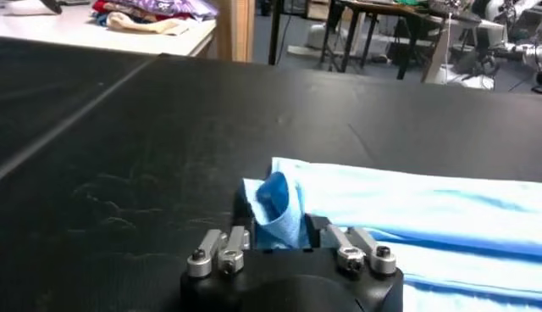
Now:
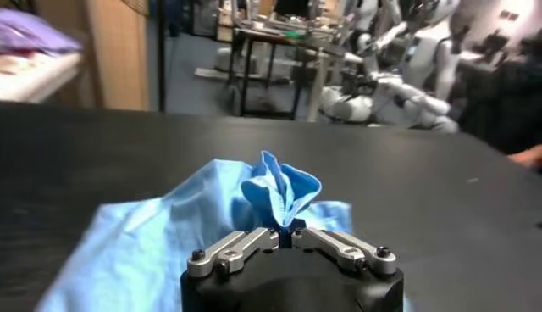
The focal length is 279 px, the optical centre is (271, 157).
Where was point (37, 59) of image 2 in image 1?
[189, 23]
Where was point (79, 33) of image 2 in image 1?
[214, 1]
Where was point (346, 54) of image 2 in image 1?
[482, 20]
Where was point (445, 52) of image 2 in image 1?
out of view
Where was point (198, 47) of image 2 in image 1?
[289, 25]
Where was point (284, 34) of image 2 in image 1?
[396, 2]
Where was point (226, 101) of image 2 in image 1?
hidden
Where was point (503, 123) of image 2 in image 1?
out of view
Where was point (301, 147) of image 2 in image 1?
[480, 113]
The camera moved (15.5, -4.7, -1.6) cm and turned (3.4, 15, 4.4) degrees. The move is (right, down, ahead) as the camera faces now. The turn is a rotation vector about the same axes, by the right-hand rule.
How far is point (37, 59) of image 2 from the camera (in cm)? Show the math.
Same point in image 1: (189, 23)
Lens distortion: small
Without the rotation = (189, 23) rotated by (-3.4, -15, -4.4) degrees = (94, 38)
Parallax in x = 94 − 37 = 57 px
Pixels from centre = 94 − 271 = -177 px
Depth = (focal length × move right − pixels from centre × move ahead) ÷ parallax = (279 × 15.5 − (-177) × (-1.6)) ÷ 57 = (4324.5 − 283.2) ÷ 57 = 4041.3 ÷ 57 = 70.9 cm
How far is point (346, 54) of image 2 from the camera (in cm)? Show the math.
Same point in image 1: (482, 20)
Lens distortion: small
Without the rotation = (482, 20) rotated by (-3.4, -15, -4.4) degrees = (372, 46)
Parallax in x = 372 − 346 = 26 px
Pixels from centre = 372 − 271 = 101 px
Depth = (focal length × move right − pixels from centre × move ahead) ÷ parallax = (279 × 15.5 − 101 × (-1.6)) ÷ 26 = (4324.5 − (-161.6)) ÷ 26 = 4486.1 ÷ 26 = 172.5 cm
